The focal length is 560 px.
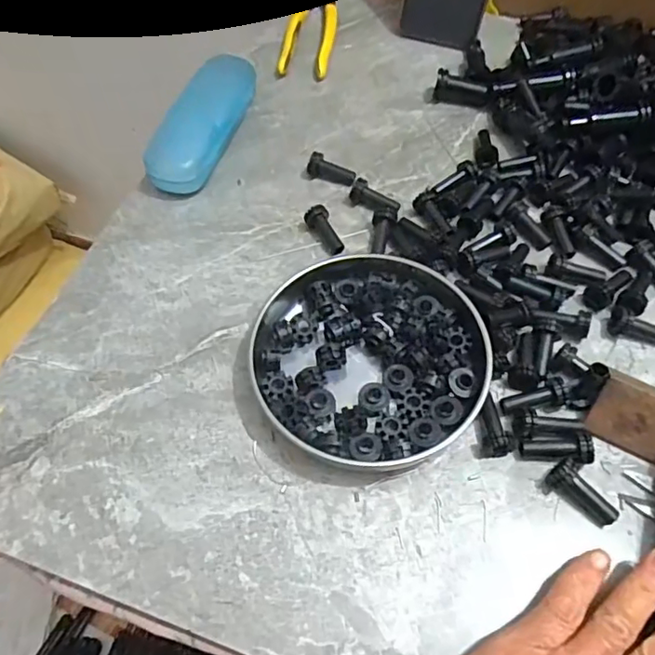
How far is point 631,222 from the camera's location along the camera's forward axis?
0.40m

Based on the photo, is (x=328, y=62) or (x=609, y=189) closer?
(x=609, y=189)

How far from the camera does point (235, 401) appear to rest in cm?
34.2

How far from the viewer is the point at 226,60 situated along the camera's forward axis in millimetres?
480

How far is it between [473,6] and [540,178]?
222 mm

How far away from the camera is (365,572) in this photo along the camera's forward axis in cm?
29.0

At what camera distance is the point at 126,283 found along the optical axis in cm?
39.6

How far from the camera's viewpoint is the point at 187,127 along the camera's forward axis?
1.464ft

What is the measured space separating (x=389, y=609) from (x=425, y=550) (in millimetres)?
35

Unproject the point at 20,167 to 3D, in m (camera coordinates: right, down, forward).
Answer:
(-0.572, -0.300, 1.043)

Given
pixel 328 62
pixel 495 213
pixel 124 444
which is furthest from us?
pixel 328 62

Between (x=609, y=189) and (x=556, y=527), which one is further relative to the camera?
(x=609, y=189)

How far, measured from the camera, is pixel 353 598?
11.15 inches

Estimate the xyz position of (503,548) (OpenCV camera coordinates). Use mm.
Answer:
(93, 117, 296)

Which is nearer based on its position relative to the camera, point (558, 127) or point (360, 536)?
point (360, 536)

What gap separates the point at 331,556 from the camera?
0.964ft

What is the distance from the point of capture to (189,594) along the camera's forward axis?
28.5cm

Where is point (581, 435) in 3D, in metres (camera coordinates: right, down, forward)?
(0.141, 0.060, 0.311)

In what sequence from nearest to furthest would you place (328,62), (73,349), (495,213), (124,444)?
(124,444)
(73,349)
(495,213)
(328,62)

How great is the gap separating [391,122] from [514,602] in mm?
379

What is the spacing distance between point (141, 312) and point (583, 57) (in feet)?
1.38

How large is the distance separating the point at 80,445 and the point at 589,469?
0.968 feet

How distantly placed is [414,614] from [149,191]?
35.3 cm
